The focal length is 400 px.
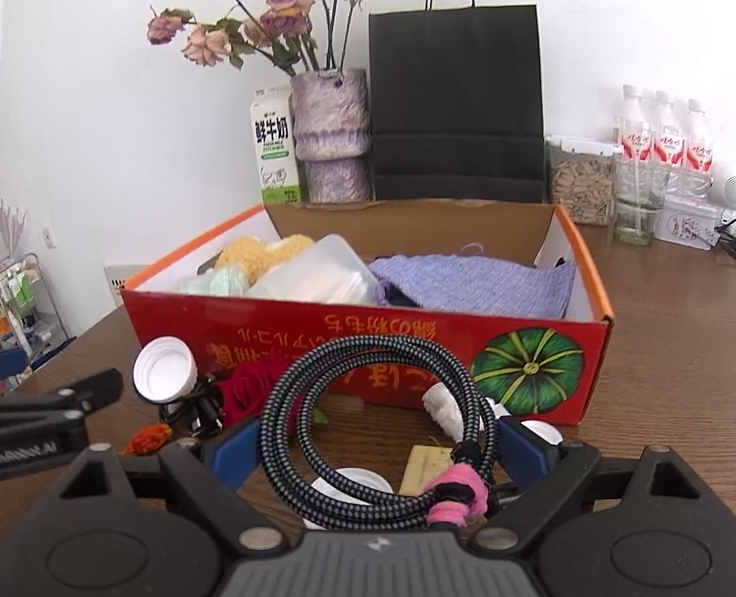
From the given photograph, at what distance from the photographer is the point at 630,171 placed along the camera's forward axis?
1.496 feet

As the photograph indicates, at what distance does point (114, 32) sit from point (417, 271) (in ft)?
3.57

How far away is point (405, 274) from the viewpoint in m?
0.29

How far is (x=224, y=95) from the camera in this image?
74.3cm

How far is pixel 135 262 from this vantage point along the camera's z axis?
106.6 centimetres

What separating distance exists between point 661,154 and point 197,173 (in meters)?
0.94

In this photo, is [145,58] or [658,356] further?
[145,58]

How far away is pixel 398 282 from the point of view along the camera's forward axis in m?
0.28

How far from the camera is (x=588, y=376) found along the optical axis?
185mm

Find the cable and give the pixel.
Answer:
[380, 422]

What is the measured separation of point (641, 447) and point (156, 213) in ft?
3.60

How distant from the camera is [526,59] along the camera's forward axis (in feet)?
1.47

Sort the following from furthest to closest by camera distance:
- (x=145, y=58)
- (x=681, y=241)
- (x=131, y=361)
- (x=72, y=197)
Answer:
(x=72, y=197) → (x=145, y=58) → (x=681, y=241) → (x=131, y=361)

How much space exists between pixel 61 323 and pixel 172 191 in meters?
1.09

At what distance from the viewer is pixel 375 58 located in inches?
20.84

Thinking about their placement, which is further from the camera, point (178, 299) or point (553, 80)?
point (553, 80)

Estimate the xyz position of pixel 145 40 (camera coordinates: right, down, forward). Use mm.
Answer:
(-550, -646, 724)

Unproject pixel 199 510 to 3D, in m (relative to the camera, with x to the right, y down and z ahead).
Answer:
(-0.031, 0.037, 0.060)
